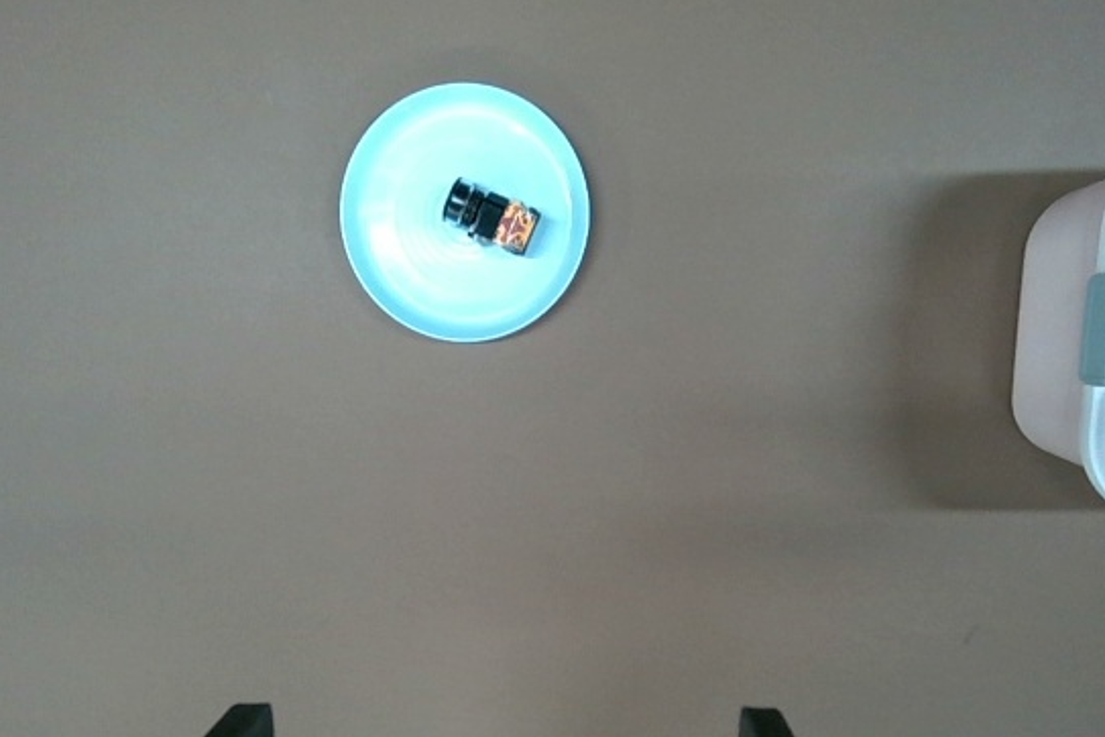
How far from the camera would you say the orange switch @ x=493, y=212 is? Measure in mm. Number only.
570
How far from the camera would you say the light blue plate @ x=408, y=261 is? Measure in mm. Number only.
601
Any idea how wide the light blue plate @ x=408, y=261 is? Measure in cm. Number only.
18.4
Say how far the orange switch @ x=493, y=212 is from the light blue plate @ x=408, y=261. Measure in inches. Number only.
3.1
